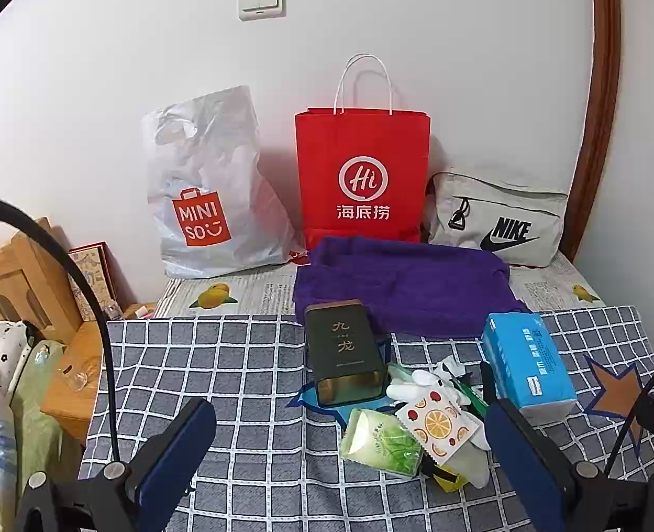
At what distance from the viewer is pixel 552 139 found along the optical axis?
623mm

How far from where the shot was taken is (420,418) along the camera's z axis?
10.06 inches

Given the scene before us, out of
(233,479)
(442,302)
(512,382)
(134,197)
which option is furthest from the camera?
(134,197)

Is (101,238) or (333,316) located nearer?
(333,316)

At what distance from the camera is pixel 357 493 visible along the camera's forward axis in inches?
10.41

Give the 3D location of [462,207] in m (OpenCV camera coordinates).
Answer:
(0.261, -0.120, 0.583)

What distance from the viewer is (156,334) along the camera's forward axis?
44.3 centimetres

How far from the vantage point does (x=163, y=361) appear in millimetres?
413

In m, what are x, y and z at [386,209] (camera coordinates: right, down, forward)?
(0.108, -0.105, 0.581)

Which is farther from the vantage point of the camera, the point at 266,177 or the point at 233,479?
the point at 266,177

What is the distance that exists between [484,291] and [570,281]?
0.874 ft

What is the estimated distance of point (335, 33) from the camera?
517 millimetres

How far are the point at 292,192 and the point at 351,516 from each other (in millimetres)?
620

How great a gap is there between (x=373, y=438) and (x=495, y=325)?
240 millimetres

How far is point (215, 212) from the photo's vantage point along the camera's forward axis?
0.486 meters

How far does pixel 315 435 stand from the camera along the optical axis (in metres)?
0.326

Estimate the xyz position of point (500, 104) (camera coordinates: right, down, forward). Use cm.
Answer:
(38.0, -38.3, 58.9)

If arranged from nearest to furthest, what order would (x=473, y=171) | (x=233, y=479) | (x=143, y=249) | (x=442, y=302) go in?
(x=233, y=479) < (x=442, y=302) < (x=473, y=171) < (x=143, y=249)

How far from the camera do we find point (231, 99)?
1.359ft

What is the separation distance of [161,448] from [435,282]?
1.756 feet

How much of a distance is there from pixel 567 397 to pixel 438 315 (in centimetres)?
21.4

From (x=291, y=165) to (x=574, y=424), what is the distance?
0.689 m

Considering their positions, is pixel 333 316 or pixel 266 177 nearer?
pixel 333 316
